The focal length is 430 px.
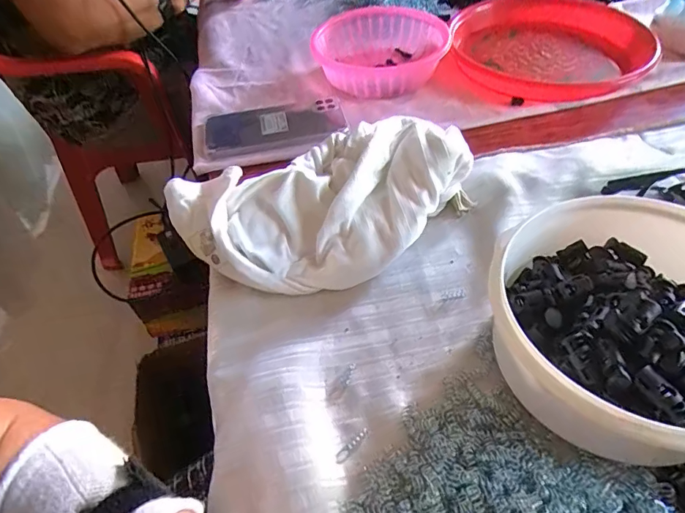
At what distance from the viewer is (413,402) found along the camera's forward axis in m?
0.295

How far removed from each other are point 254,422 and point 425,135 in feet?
0.880

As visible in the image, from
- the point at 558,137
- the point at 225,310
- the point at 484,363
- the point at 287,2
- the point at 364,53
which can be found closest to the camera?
the point at 484,363

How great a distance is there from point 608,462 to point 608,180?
0.822 feet

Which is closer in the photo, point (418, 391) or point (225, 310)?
point (418, 391)

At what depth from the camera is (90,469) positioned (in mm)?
223

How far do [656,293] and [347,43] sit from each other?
0.559 m

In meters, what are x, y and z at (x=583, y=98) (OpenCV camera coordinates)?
(0.286, -0.188, 0.513)

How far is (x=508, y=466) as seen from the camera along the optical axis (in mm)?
251

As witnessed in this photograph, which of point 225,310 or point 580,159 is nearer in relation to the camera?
point 225,310

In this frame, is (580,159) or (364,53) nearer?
(580,159)

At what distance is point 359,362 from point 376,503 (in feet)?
0.310

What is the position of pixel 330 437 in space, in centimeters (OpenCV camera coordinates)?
(-0.8, 11.9, 28.3)

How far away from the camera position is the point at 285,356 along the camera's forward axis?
318 mm

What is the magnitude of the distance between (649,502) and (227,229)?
0.329 m

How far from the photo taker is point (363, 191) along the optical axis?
0.370m

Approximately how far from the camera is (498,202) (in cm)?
39.5

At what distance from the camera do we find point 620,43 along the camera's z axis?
1.817 ft

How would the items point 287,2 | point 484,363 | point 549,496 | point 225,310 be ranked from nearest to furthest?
1. point 549,496
2. point 484,363
3. point 225,310
4. point 287,2

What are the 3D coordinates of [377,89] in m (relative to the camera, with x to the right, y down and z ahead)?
(0.043, -0.207, 0.536)

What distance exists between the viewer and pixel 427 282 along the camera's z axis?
0.360 m

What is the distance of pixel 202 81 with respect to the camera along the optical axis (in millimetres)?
681

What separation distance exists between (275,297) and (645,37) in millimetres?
574
